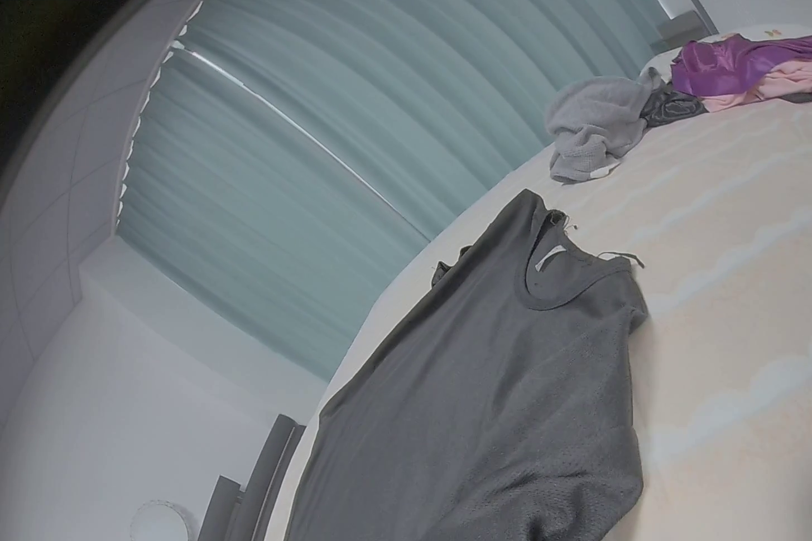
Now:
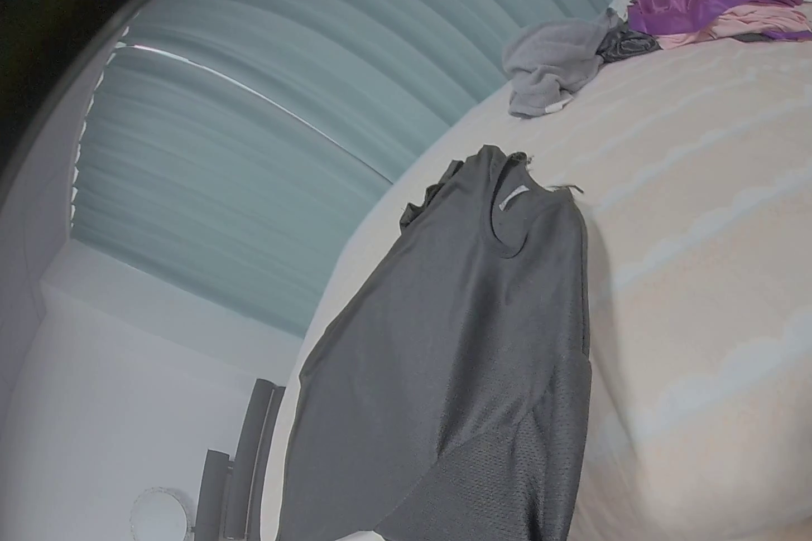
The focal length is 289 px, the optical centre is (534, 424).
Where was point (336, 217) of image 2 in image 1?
[373, 267]
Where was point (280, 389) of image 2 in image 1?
[300, 427]
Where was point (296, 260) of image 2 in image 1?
[331, 304]
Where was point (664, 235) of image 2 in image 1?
[779, 351]
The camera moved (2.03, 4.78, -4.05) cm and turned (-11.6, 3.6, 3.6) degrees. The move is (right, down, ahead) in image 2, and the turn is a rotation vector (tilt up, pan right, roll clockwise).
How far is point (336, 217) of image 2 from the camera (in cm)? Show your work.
Same point in image 1: (373, 267)
Lens distortion: too large to triangulate
Depth ≈ 126.0 cm
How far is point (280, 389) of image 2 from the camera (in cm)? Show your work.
Same point in image 1: (300, 427)
Lens distortion: too large to triangulate
Depth ≈ 180.5 cm
